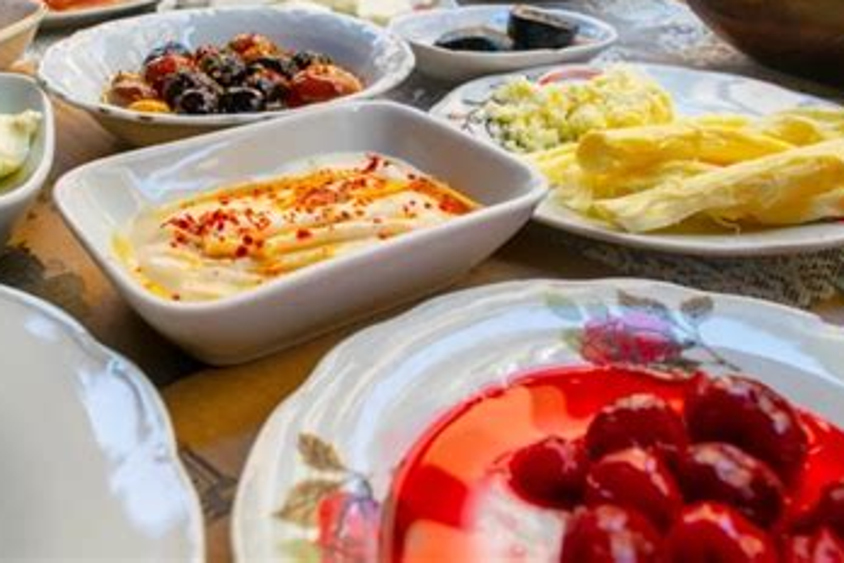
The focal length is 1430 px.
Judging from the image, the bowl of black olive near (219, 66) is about 159 mm long.
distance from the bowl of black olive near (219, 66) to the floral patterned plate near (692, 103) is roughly 202 mm
